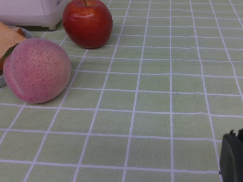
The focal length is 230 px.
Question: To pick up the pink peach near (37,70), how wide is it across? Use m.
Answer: 0.078 m

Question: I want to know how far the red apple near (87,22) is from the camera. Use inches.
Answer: 13.9 in, roughly.

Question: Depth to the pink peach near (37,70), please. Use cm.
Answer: I'd estimate 26.2 cm.

